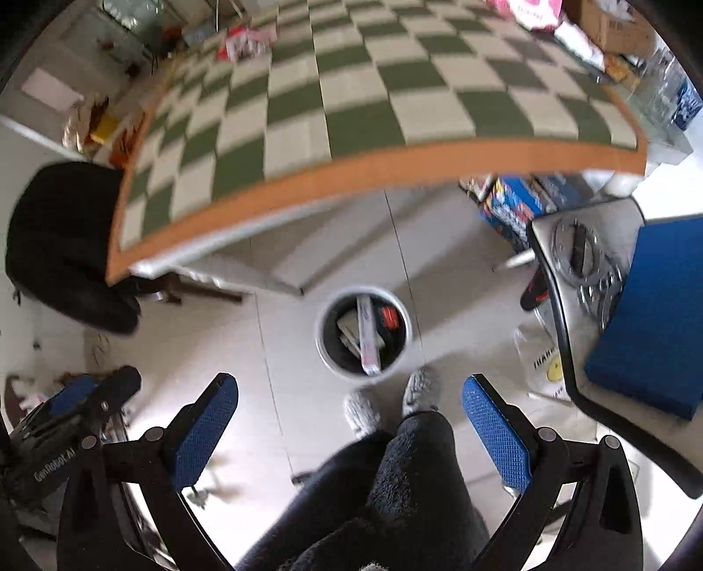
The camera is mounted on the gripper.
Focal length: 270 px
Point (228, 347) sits 106.3cm from the camera.
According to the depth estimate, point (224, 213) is 26.5cm from the camera.
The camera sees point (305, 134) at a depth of 25.6cm.
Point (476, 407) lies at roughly 9.7cm from the camera.
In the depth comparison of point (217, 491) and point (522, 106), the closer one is point (522, 106).
